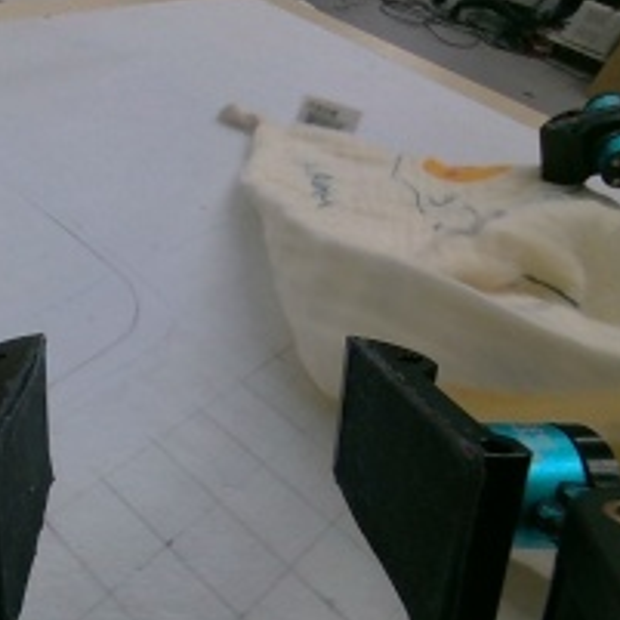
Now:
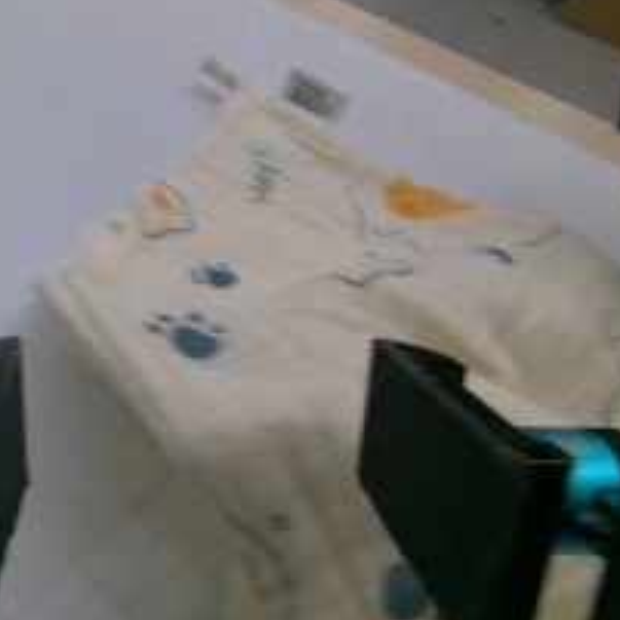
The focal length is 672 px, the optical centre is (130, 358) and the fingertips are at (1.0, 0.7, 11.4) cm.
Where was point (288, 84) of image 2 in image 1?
[301, 110]
